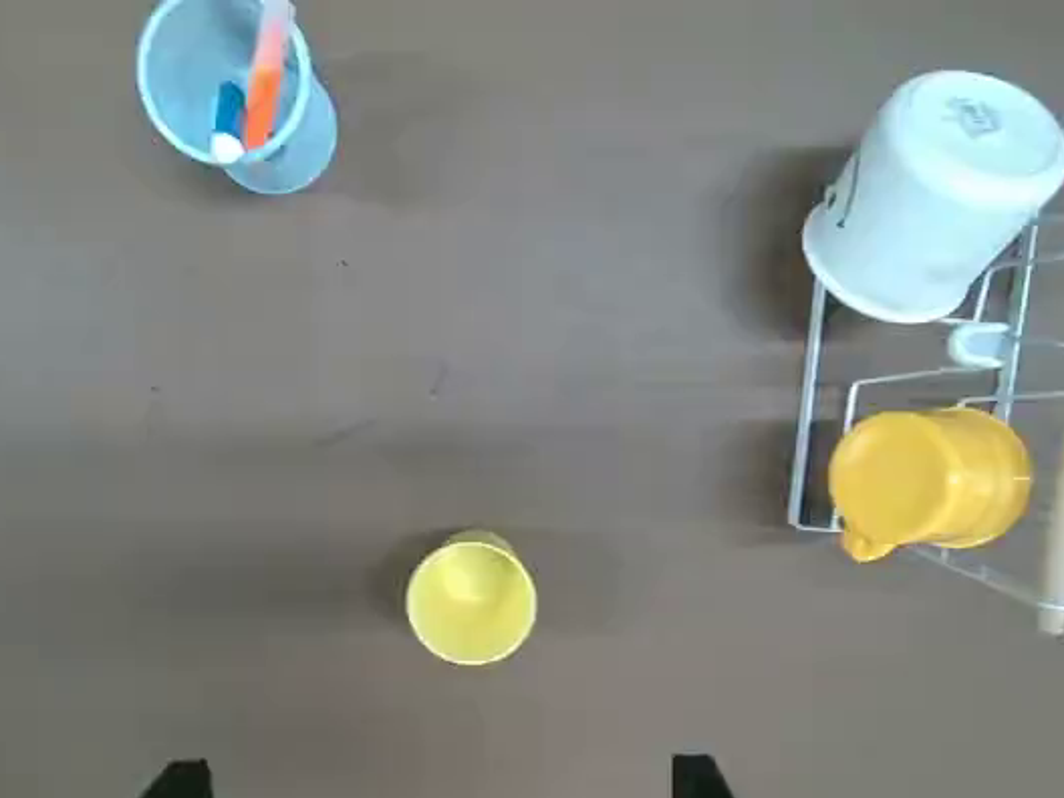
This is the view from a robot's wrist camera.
Prompt: gripper aperture needed for the yellow cup at <472, 597>, in cm?
Response: 7.5 centimeters

